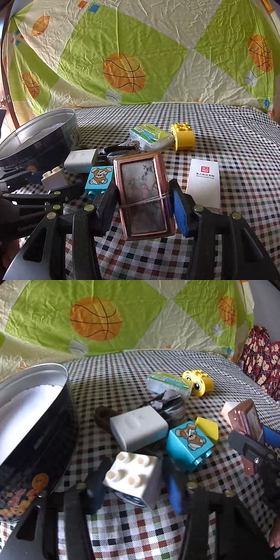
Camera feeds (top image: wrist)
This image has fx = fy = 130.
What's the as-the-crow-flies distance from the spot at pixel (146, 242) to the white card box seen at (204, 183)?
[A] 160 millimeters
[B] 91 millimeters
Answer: [B]
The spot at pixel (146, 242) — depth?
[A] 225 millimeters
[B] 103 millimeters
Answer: [B]
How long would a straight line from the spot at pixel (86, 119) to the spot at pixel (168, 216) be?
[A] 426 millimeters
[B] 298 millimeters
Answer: [A]
